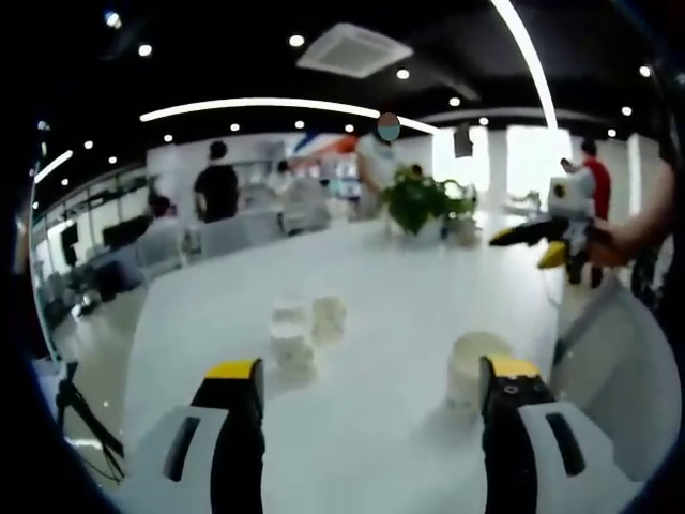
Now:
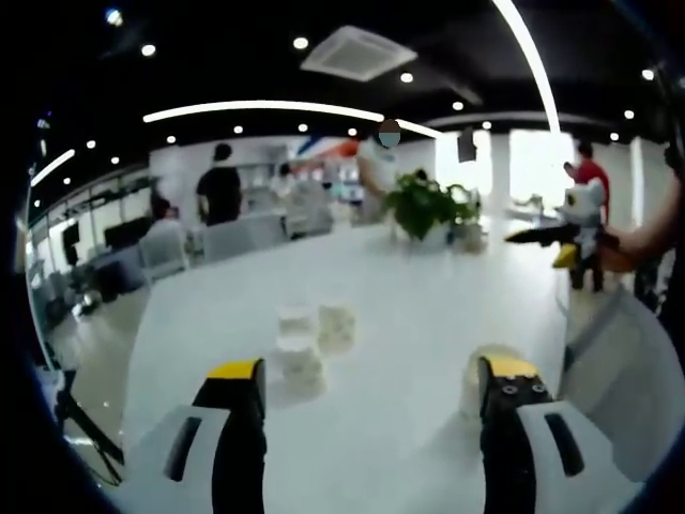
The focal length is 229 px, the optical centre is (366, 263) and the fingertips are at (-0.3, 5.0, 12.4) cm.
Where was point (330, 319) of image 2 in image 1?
[322, 310]
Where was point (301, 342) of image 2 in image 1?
[293, 330]
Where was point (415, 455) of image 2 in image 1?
[406, 446]
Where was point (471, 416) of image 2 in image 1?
[458, 403]
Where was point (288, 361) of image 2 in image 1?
[280, 348]
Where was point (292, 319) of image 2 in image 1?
[286, 309]
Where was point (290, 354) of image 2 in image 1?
[282, 341]
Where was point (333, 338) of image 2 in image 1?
[325, 328]
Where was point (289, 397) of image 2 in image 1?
[282, 385]
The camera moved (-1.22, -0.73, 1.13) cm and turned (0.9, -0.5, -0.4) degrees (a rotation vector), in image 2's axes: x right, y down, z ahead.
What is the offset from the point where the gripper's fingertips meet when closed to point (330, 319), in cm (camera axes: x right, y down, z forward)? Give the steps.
Match in image 1: (322, 310)
Lens distortion: small
Without the rotation = (322, 310) rotated by (-0.9, 0.5, 0.4) degrees = (324, 313)
Disparity in x = 324 - 330 = -6 px, too small to triangulate
Estimated depth ≈ 36.7 cm
Right of the camera ≈ -5.9 cm
Down from the camera ≈ 9.3 cm
Offset = (right, down, depth) - fingertips = (-5.9, 9.3, 36.7) - (-0.3, 5.0, 12.4) = (-5.6, 4.3, 24.3) cm
Between the fingers? no
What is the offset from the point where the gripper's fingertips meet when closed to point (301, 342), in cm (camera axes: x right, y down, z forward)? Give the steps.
Match in image 1: (293, 330)
Lens distortion: small
Without the rotation = (293, 330) rotated by (-0.9, 0.5, 0.4) degrees = (294, 333)
Disparity in y = 333 - 342 = -9 px, too small to triangulate
Estimated depth ≈ 28.3 cm
Right of the camera ≈ -8.6 cm
Down from the camera ≈ 10.5 cm
Offset = (right, down, depth) - fingertips = (-8.6, 10.5, 28.3) - (-0.3, 5.0, 12.4) = (-8.3, 5.5, 15.9) cm
Between the fingers? no
